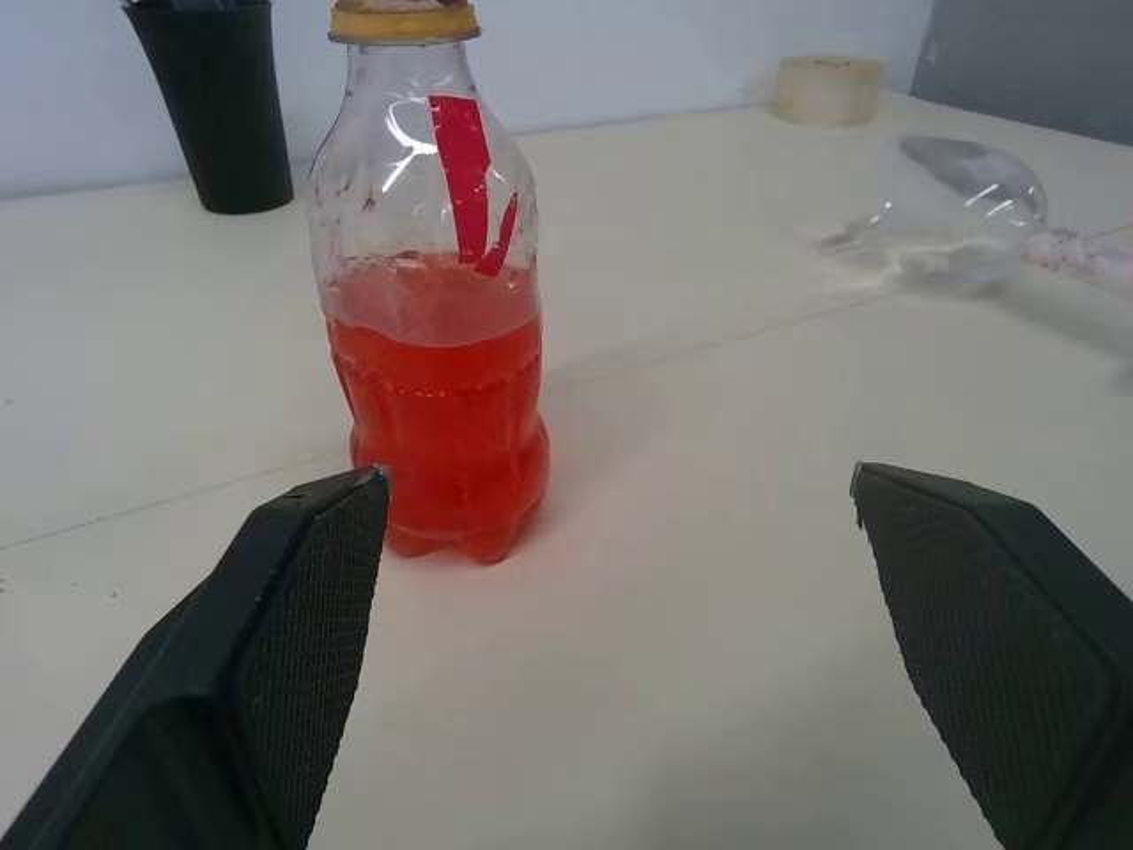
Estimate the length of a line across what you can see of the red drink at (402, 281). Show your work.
Real span ≈ 5.5 cm
Opposite edges: (318, 286), (537, 275)
Span in pixels = √((537 − 318)² + (286 − 275)²) = 219 px
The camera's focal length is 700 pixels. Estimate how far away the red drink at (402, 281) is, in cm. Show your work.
Distance from the camera = focal length × real span / span in pixels = 700 × 5.5 / 219 = 17.6 cm
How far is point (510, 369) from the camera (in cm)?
18.1
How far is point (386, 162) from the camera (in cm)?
15.2
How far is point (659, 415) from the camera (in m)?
0.270
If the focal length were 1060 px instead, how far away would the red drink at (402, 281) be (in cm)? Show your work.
Distance from the camera = focal length × real span / span in pixels = 1060 × 5.5 / 219 = 26.6 cm
